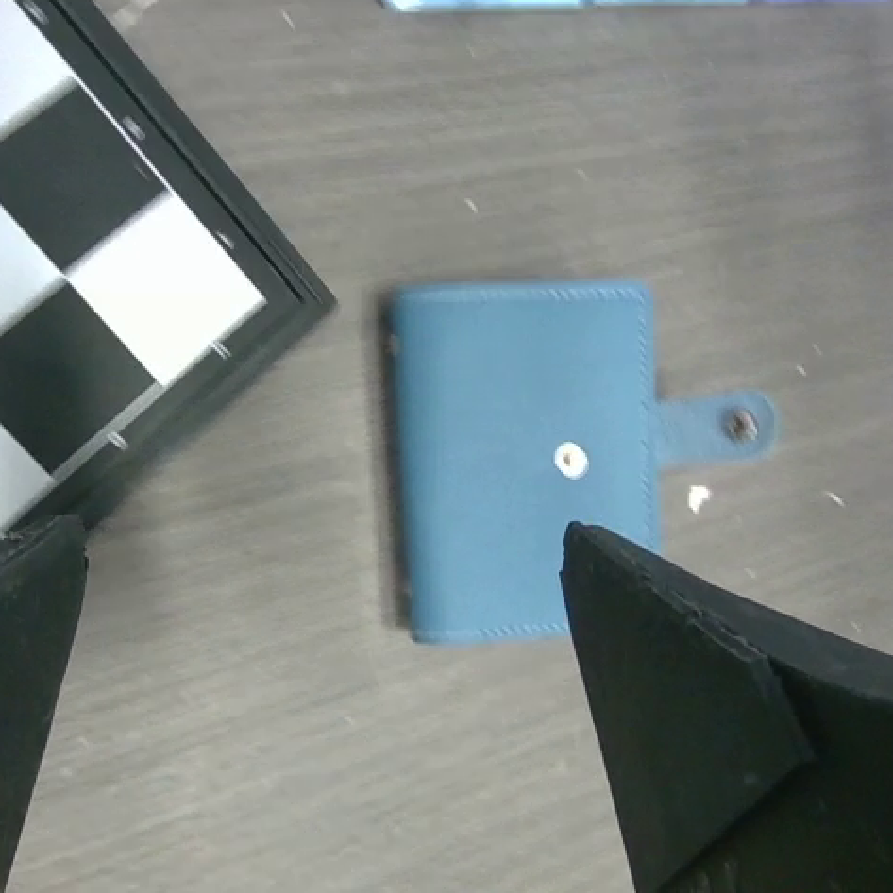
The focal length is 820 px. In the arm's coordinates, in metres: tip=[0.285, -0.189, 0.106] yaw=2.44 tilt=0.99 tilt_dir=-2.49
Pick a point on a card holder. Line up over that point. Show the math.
Card holder: at (539, 435)
Where the gripper would land: (226, 530)
Gap right in the picture: about 0.089 m
Gap up in the picture: about 0.028 m
Picture right, in the arm's axes = (cos(yaw), sin(yaw)) = (cos(2.44), sin(2.44)) = (-0.764, 0.645)
Picture up, in the arm's axes = (-sin(yaw), cos(yaw)) = (-0.645, -0.764)
Move = gap right * picture right + gap up * picture up = 0.089 * (-0.764, 0.645) + 0.028 * (-0.645, -0.764) = (-0.086, 0.036) m
New position = tip + move = (0.285, -0.189) + (-0.086, 0.036) = (0.199, -0.153) m
Distance to move = sqrt((-0.086)^2 + 0.036^2) = 0.093 m
Lined up before moving (within 0.02 m)? 0.093 >= 0.02, so no
